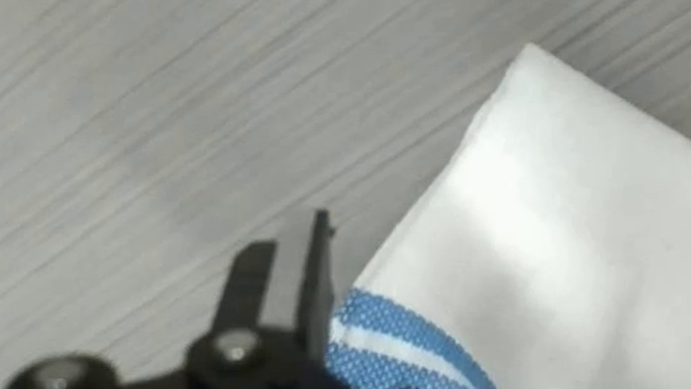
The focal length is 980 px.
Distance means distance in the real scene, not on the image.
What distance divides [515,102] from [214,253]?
9.4cm

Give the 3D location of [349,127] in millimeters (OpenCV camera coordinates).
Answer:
(1, -17, 249)

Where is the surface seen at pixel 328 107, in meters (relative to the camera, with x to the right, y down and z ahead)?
(-0.004, -0.022, 0.248)

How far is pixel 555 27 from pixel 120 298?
0.140 meters

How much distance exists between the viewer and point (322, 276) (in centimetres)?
14.1

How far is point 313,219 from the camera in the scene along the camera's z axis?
0.149 meters

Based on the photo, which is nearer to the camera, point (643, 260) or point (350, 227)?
point (643, 260)

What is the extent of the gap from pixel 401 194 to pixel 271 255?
112 millimetres

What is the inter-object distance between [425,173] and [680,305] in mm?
70

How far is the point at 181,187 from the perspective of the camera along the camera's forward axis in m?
0.262

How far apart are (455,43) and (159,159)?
0.274 feet

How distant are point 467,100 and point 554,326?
0.193 feet

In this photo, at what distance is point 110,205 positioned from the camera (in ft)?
0.879

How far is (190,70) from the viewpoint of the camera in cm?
25.0

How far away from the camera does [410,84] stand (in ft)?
0.794

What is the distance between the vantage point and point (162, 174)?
26.2 cm

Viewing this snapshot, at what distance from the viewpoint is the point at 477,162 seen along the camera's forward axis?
0.223 metres

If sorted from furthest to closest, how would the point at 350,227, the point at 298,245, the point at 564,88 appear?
the point at 350,227, the point at 564,88, the point at 298,245

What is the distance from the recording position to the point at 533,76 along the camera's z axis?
22.3cm

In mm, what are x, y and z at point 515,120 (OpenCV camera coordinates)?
(39, -17, 223)

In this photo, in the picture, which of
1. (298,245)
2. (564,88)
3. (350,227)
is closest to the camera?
(298,245)
